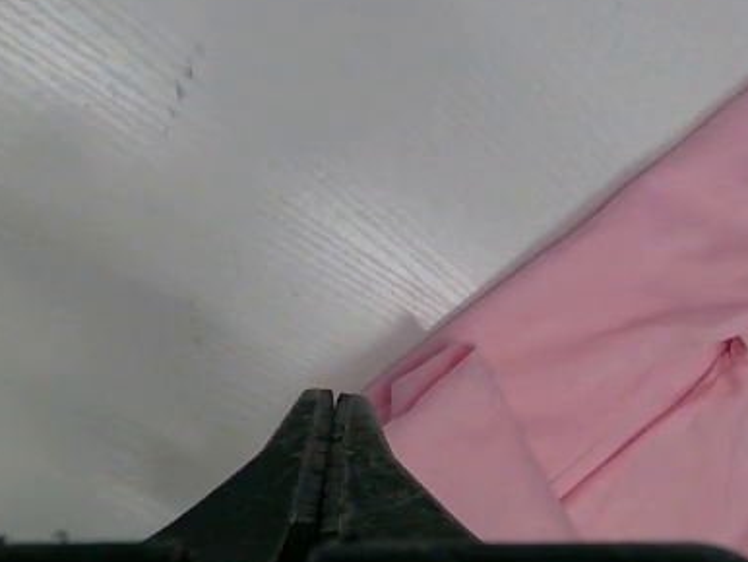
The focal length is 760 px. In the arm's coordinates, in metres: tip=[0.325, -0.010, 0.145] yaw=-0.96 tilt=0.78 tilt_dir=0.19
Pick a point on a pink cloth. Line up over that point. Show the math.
Pink cloth: pixel (690, 371)
Spot straight below the gripper: (210, 300)
Offset right in the picture ≈ 0.225 m
Offset up in the picture ≈ -0.050 m
Picture right, in the arm's axes = (cos(yaw), sin(yaw)) = (cos(-0.96), sin(-0.96)) = (0.574, -0.819)
Picture up, in the arm's axes = (-sin(yaw), cos(yaw)) = (0.819, 0.574)
Move = offset right × picture right + offset up × picture up = 0.225 × (0.574, -0.819) + (-0.050) × (0.819, 0.574) = (0.088, -0.213) m
Target = tip + move = (0.325, -0.010) + (0.088, -0.213) = (0.413, -0.223) m
Distance to move = √(0.088² + (-0.213)²) = 0.230 m
Lined up to begin with (within 0.02 m)? 0.230 ≥ 0.02, so no
